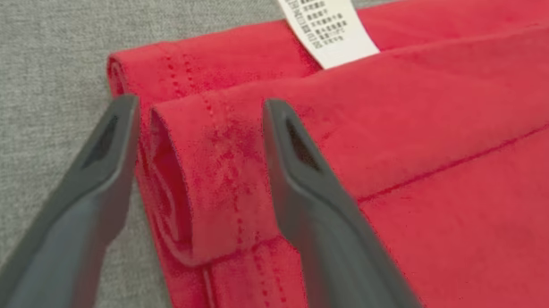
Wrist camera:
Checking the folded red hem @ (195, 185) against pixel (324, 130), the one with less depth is the folded red hem @ (195, 185).
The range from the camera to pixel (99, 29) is thirteen centimetres.
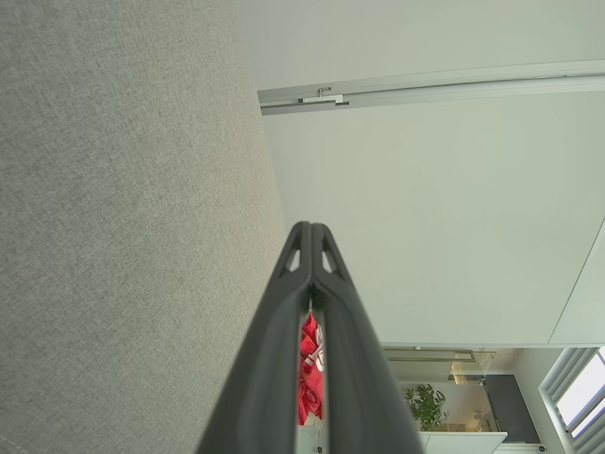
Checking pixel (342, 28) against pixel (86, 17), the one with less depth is pixel (86, 17).
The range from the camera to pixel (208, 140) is twenty-seven centimetres.
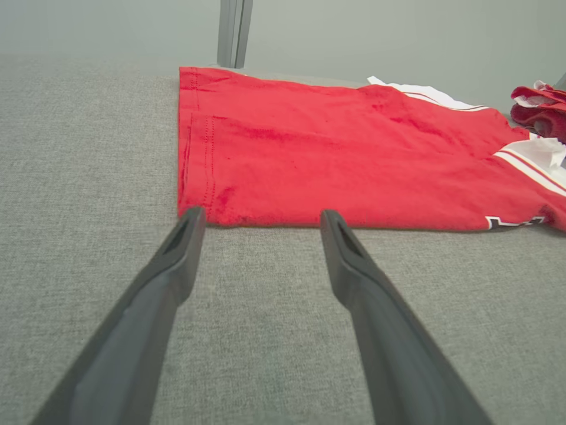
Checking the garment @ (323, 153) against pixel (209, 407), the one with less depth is pixel (209, 407).
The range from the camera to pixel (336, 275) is eight centimetres.
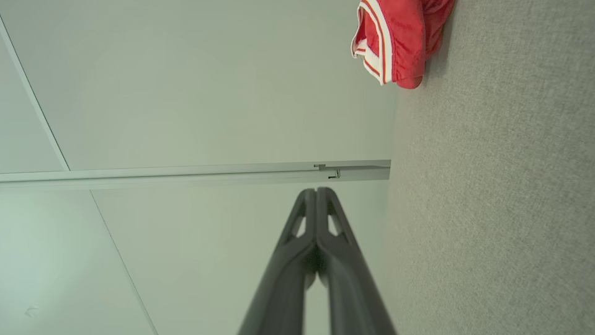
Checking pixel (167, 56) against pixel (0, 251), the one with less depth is pixel (167, 56).
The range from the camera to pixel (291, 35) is seventy centimetres.
